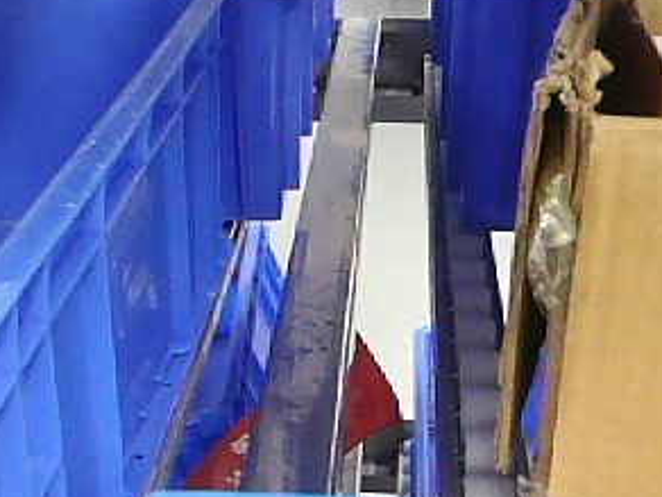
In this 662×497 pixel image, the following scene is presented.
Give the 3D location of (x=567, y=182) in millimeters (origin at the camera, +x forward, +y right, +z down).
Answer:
(359, 74, -20)

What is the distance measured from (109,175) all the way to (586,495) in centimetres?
19.9

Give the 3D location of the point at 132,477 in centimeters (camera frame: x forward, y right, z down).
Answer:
(46.3, -8.2, 9.5)

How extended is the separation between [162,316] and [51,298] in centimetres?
19.1

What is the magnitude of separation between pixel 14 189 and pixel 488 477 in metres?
0.355

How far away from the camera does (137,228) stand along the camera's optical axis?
451 mm

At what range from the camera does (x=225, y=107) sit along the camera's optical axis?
0.648m

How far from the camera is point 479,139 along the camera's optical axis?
0.702m

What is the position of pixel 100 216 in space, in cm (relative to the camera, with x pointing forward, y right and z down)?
(37.9, -7.7, -1.0)

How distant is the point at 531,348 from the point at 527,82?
0.301 metres

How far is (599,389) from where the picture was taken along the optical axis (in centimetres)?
37.2

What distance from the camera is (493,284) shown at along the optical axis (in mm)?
655

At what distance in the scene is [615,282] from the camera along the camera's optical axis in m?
0.356

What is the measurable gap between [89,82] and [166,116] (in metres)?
0.183

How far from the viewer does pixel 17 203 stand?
694mm

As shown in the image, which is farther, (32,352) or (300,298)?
(300,298)

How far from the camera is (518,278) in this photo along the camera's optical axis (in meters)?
0.399

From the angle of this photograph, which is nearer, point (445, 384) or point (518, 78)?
point (445, 384)

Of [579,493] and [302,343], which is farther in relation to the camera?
[302,343]

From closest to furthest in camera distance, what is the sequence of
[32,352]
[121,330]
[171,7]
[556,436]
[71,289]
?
[32,352] → [71,289] → [556,436] → [121,330] → [171,7]

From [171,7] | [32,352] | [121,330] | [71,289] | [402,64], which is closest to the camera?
[32,352]

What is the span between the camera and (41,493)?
343mm

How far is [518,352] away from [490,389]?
148mm
